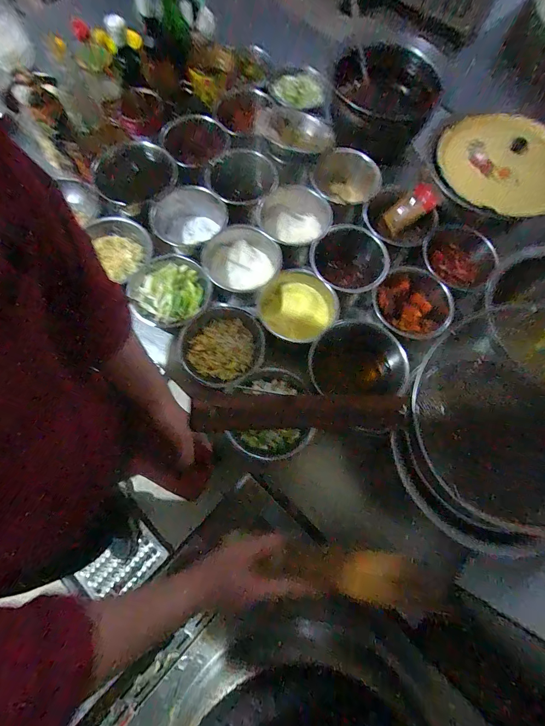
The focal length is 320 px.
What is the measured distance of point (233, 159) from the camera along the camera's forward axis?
0.760m

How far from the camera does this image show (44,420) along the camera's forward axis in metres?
0.414

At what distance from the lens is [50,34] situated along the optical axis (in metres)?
0.686

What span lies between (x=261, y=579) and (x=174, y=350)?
1.512 feet

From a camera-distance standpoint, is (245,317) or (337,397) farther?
(245,317)

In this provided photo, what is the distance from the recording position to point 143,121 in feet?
2.424

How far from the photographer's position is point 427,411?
553mm

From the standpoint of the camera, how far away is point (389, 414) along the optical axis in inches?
22.68

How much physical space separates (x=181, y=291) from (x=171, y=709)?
745mm

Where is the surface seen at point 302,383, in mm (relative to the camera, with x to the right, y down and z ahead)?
(57, 39, 609)

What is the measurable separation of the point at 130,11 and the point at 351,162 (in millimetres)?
592

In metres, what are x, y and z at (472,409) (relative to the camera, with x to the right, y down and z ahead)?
(0.332, 0.077, 0.529)

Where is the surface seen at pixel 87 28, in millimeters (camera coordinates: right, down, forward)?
(-396, -715, 680)

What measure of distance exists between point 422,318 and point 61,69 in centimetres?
97.0

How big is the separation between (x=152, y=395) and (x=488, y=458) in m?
0.532

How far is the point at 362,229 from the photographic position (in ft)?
2.249

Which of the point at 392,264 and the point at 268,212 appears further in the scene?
the point at 268,212

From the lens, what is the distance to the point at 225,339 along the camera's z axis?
0.650 meters

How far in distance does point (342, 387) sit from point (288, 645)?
44.9cm

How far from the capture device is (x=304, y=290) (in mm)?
656

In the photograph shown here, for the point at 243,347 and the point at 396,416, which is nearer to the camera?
the point at 396,416

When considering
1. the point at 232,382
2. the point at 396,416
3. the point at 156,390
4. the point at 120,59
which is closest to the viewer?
the point at 156,390

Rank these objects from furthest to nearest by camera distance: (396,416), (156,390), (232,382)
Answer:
(232,382) > (396,416) > (156,390)
